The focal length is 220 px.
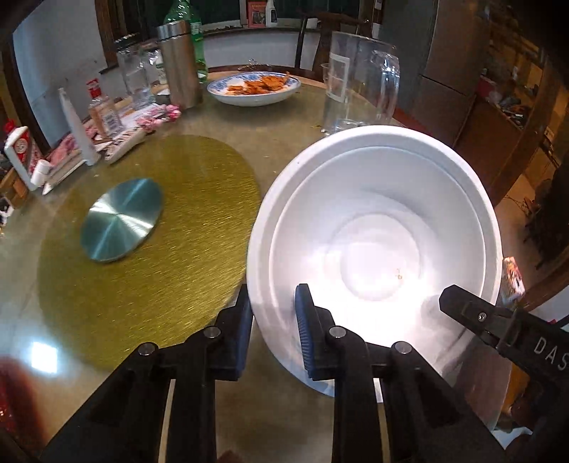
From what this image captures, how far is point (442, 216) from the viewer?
11.6 cm

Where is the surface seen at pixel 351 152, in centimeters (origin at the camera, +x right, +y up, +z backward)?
(4.7, 4.9, -12.2)

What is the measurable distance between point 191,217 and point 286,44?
4.709ft

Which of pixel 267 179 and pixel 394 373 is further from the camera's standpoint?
pixel 267 179

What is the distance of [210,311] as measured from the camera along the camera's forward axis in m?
0.160

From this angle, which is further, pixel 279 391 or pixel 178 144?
pixel 178 144

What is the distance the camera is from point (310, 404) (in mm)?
134

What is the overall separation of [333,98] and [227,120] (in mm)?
207

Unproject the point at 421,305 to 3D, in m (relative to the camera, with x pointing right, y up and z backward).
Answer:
(0.101, -0.049, -0.120)

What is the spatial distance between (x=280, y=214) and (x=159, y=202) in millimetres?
162

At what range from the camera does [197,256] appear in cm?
18.5

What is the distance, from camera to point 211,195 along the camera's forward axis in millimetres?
225

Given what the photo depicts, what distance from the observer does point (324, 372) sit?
0.209 feet

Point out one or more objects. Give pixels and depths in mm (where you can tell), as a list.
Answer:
- clear glass pitcher (359,82)
- round glass-topped table (291,117)
- steel flask (177,64): 283 mm
- white deep plate (377,228): 143 mm
- gold turntable disc (153,249): 188 mm

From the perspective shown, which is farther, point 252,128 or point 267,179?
point 252,128

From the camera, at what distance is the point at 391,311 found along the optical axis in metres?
0.128

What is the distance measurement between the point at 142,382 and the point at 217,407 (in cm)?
12.7

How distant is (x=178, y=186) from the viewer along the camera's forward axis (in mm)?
233
